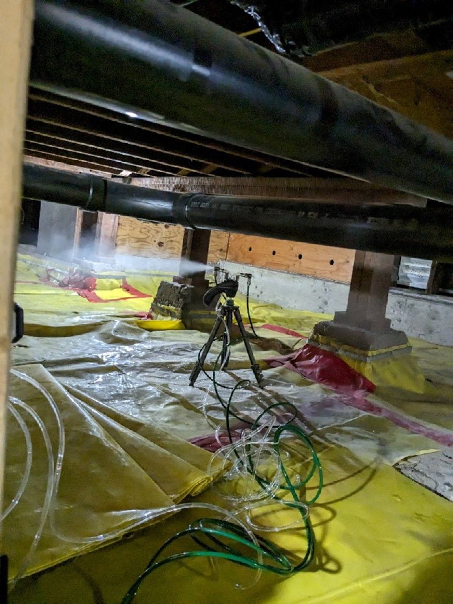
- distance camera the wooden post at pixel (365, 309)
Answer in centimetres. No need to be exact. Don't use digits.
- two hundred sixty-three centimetres
- Between point (392, 163) and the tripod leg at pixel (248, 347), which is at greater depth?
- the tripod leg at pixel (248, 347)
- If you measured from the camera, would the black tripod or point (224, 469) be closer?
- point (224, 469)
- Which is closest to the camera between point (191, 325) and point (76, 512)?
- point (76, 512)
- Can you estimate how far the tripod leg at pixel (248, 347) is from the black tripod at pixel (226, 338), in centimetres? No need to be exact. Don't use digits.
- eleven centimetres
